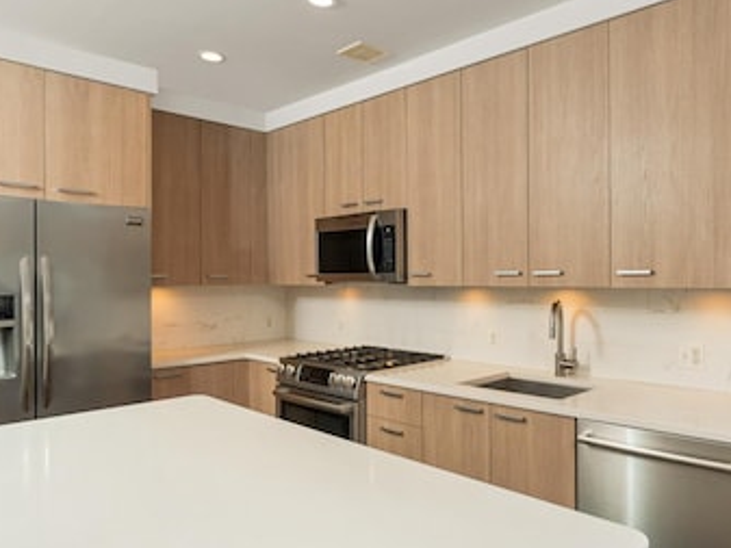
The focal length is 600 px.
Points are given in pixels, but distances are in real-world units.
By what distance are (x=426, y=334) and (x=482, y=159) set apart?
1253 mm

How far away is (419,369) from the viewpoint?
3.09 m

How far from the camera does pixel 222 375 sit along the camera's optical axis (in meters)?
3.92

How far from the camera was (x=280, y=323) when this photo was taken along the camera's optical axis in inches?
190

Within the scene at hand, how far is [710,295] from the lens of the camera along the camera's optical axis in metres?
2.26

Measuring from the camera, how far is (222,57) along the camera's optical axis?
328 centimetres

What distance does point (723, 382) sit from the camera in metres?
2.20

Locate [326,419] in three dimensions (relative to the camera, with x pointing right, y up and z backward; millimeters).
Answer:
(-171, -754, -3165)

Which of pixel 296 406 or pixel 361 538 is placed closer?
pixel 361 538

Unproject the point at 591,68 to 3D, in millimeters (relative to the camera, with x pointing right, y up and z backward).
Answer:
(909, 822, -2286)

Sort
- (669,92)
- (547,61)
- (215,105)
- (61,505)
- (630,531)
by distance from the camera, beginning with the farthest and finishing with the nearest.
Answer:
(215,105), (547,61), (669,92), (61,505), (630,531)

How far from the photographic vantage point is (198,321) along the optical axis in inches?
174

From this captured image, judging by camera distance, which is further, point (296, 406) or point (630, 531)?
point (296, 406)

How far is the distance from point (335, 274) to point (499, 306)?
3.39 feet

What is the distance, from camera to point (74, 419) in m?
2.10

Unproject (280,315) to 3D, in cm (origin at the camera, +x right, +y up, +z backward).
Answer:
(-60, -33, -484)

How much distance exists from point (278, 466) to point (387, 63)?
7.75ft

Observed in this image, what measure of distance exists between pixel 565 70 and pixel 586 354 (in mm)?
1287

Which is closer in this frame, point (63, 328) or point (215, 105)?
point (63, 328)

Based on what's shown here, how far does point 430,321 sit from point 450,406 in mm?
1078

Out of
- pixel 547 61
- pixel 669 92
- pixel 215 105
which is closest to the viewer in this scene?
pixel 669 92

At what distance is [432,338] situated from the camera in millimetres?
3554

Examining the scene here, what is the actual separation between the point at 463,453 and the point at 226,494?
1.35 metres
